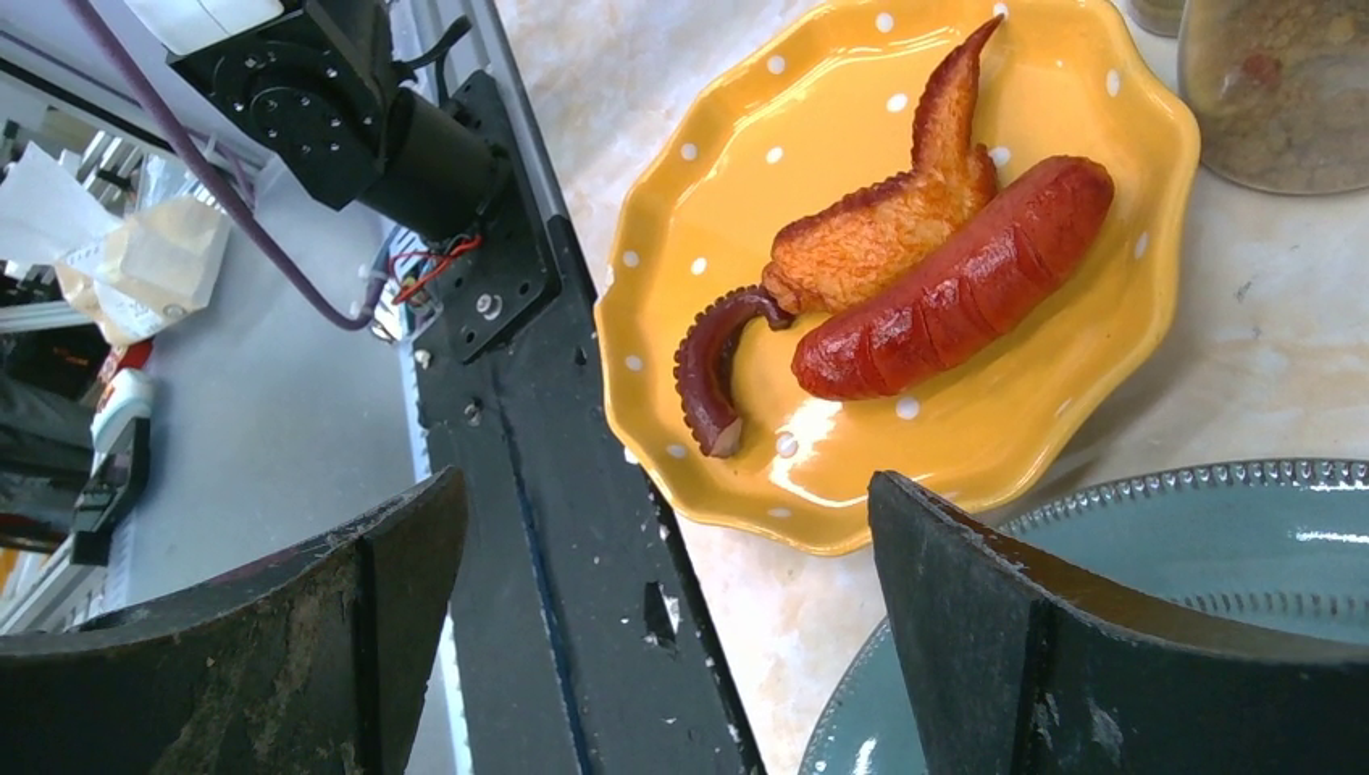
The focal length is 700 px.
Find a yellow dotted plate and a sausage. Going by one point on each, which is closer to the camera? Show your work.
Yellow dotted plate: at (791, 136), depth ≈ 26.5 cm
Sausage: at (1004, 262), depth ≈ 17.6 cm
Compare the depths: 17.6 < 26.5
Closer: sausage
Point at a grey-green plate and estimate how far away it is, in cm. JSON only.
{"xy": [1234, 540], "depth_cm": 14.7}
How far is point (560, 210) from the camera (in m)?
0.357
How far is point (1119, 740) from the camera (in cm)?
6.6
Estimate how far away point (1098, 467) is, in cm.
18.1
